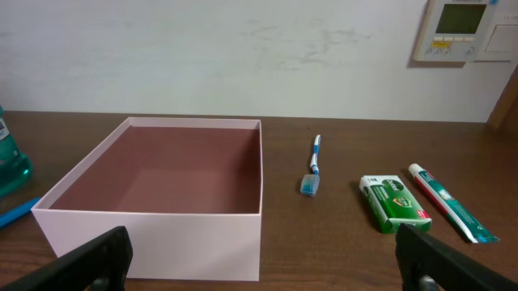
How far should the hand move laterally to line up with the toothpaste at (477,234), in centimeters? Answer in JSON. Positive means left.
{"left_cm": -26}
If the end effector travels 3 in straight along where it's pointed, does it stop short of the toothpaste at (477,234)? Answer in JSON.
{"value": true}
